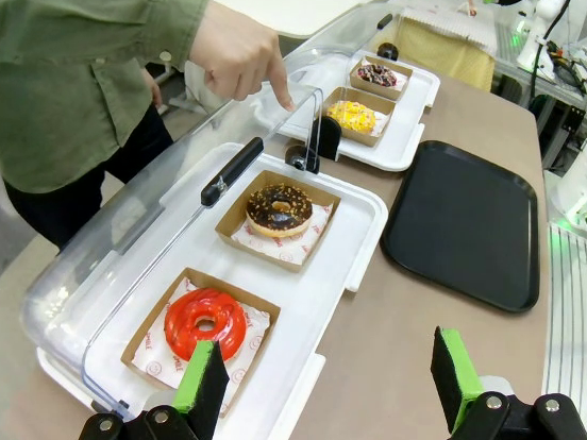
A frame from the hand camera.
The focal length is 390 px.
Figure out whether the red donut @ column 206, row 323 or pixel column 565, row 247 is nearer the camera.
the red donut @ column 206, row 323
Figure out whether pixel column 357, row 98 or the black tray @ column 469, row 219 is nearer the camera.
the black tray @ column 469, row 219
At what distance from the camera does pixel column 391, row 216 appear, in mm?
579 millimeters
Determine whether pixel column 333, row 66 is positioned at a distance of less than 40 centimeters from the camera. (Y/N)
N
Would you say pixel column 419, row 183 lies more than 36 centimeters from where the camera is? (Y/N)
Y
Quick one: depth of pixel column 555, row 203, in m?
0.839 meters
